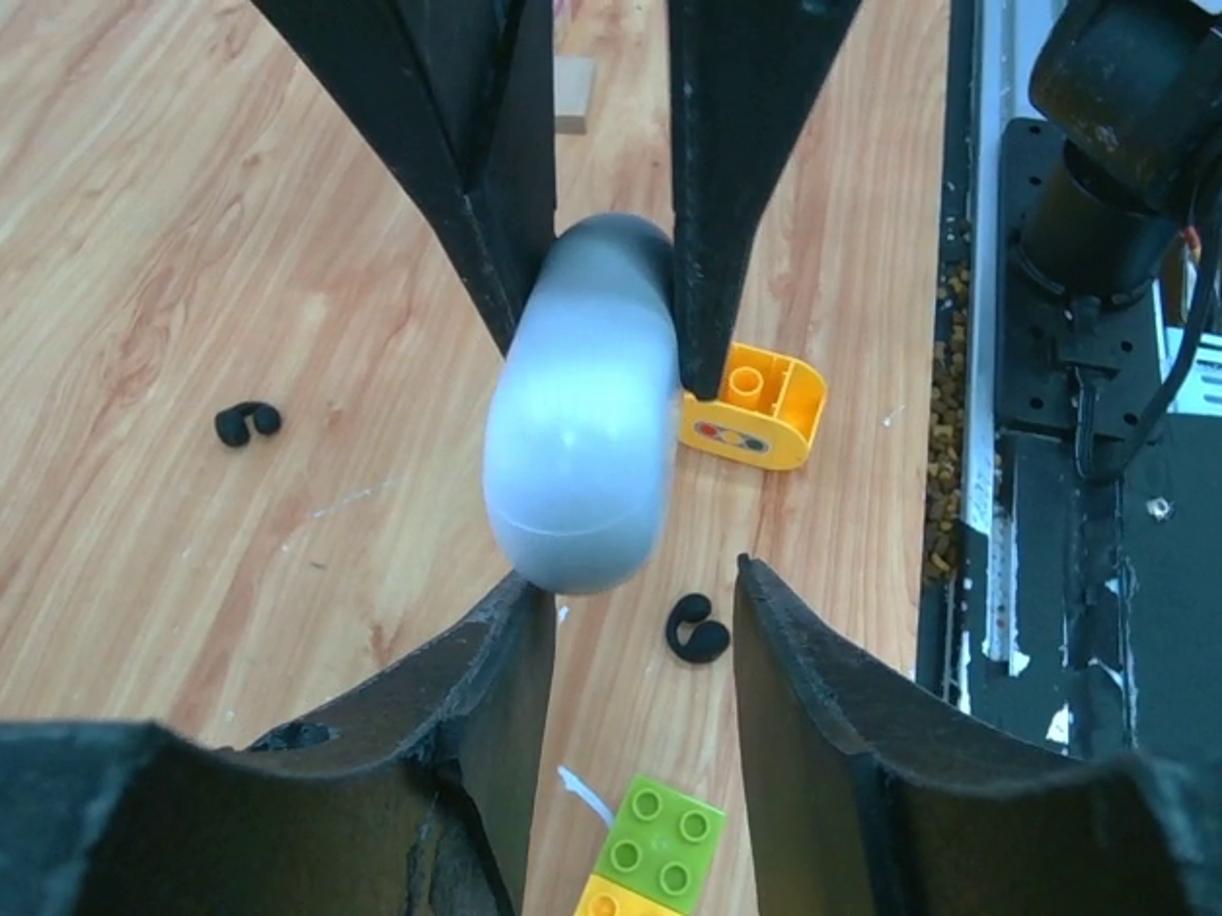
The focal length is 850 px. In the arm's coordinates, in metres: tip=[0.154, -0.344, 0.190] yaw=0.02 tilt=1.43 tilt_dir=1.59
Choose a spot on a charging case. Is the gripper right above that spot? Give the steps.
Charging case: pixel (581, 431)
Spot straight below the gripper: (644, 574)
Offset right in the image ≈ -0.006 m
Offset up in the image ≈ -0.005 m (measured parallel to the ground, though from here the point appears above the landing spot)
Image right, in the arm's axes = (cos(yaw), sin(yaw)) = (cos(0.02), sin(0.02)) = (1.000, 0.020)
Image up, in the arm's axes = (-sin(yaw), cos(yaw)) = (-0.020, 1.000)
Move = offset right × image right + offset up × image up = -0.006 × (1.000, 0.020) + (-0.005) × (-0.020, 1.000) = (-0.006, -0.005) m
Target = tip + move = (0.154, -0.344) + (-0.006, -0.005) = (0.148, -0.349) m
Length of the move = √((-0.006)² + (-0.005)²) = 0.008 m
Lined up (within 0.02 m)? 0.008 < 0.02, so yes
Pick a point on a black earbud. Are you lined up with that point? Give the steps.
Black earbud: pixel (260, 418)
Spot straight below the gripper: (644, 574)
Offset right in the image ≈ -0.175 m
Offset up in the image ≈ 0.148 m
Image right, in the arm's axes = (cos(yaw), sin(yaw)) = (cos(0.02), sin(0.02)) = (1.000, 0.020)
Image up, in the arm's axes = (-sin(yaw), cos(yaw)) = (-0.020, 1.000)
Move = offset right × image right + offset up × image up = -0.175 × (1.000, 0.020) + 0.148 × (-0.020, 1.000) = (-0.178, 0.144) m
Target = tip + move = (0.154, -0.344) + (-0.178, 0.144) = (-0.024, -0.200) m
Length of the move = √((-0.178)² + 0.144²) = 0.229 m
Lined up (within 0.02 m)? 0.229 ≥ 0.02, so no
